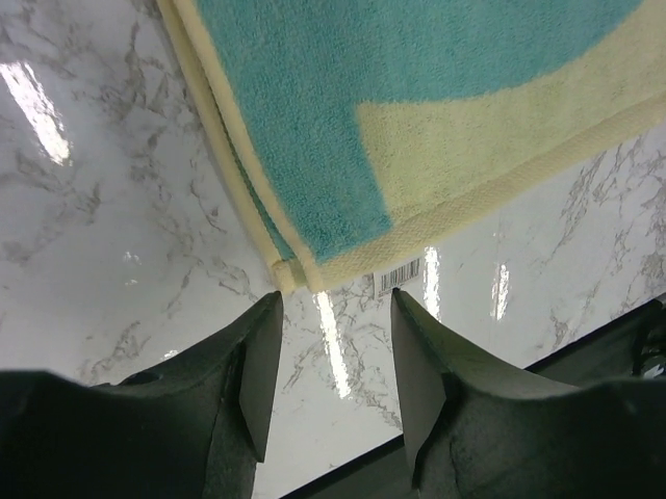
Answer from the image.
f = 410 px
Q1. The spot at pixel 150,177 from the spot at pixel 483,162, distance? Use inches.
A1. 5.6

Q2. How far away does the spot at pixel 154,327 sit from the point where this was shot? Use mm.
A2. 167

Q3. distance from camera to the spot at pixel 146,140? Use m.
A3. 0.135

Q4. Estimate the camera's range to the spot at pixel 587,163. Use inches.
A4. 9.2

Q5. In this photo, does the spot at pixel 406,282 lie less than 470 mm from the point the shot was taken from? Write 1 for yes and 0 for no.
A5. 1

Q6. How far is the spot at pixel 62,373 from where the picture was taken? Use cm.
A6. 15.9

